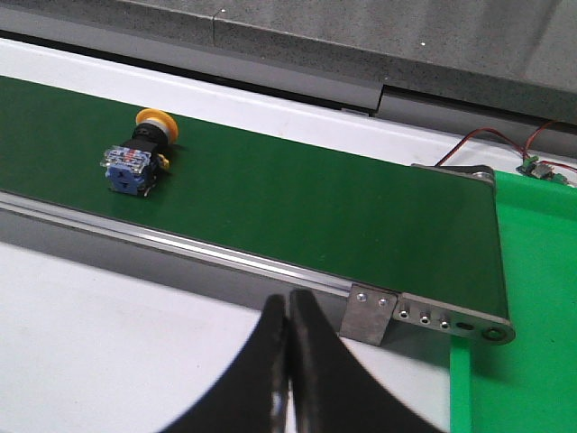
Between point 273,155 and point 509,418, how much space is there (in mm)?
276

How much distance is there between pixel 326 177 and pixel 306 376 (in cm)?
32.1

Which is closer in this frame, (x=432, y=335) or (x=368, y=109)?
(x=432, y=335)

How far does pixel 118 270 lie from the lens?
1.265 feet

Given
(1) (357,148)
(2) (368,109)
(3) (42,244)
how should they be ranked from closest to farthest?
1. (3) (42,244)
2. (1) (357,148)
3. (2) (368,109)

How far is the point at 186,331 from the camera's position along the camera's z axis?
35.3cm

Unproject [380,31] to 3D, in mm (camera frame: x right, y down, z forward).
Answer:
(119, -220, 562)

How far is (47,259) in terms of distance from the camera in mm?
390

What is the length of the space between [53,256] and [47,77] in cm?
31.2

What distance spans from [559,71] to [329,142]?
0.28 m

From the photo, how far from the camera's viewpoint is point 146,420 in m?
0.30

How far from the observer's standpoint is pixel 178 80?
613mm

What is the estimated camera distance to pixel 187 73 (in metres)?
0.62

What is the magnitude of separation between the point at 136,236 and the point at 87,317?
77mm

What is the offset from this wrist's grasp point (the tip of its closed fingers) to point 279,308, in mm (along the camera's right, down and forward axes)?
(-4, -9, -15)

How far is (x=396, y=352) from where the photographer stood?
1.166 feet

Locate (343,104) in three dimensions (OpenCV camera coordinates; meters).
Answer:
(0.078, -0.137, 0.597)

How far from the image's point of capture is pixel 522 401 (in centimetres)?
33.0

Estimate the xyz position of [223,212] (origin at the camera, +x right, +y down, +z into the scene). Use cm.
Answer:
(-5.0, 0.5, 35.3)

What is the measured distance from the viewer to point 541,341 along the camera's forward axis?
1.207 feet

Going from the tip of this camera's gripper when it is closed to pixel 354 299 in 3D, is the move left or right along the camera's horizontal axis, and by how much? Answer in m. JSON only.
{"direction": "right", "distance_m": 0.047}

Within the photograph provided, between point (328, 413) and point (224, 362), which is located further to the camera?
point (224, 362)

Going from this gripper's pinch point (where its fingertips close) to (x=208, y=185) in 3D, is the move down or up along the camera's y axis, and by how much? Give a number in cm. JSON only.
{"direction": "up", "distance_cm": 4.9}

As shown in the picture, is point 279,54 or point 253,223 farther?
point 279,54

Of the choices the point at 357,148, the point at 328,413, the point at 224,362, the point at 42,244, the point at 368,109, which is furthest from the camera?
the point at 368,109

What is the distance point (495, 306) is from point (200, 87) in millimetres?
456

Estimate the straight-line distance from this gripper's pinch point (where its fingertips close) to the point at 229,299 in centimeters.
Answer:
26.4
